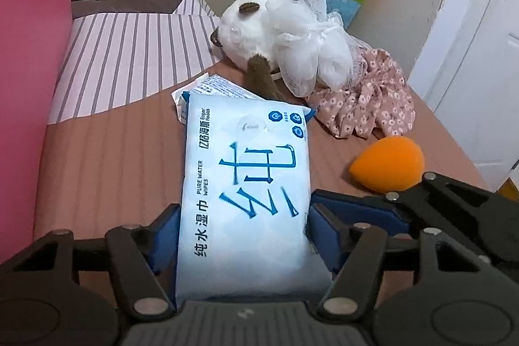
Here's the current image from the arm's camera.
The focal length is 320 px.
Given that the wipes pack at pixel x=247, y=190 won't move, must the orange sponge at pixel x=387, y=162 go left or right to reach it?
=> Left.
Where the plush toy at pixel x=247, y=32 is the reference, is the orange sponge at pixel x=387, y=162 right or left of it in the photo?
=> Right.
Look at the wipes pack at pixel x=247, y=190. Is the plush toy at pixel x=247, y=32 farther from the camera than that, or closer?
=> Farther.
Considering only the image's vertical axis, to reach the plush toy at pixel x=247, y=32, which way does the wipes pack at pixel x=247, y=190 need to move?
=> Up.
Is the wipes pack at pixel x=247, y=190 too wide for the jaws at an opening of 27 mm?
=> Yes.
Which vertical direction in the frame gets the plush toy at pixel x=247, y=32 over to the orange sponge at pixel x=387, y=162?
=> Down.
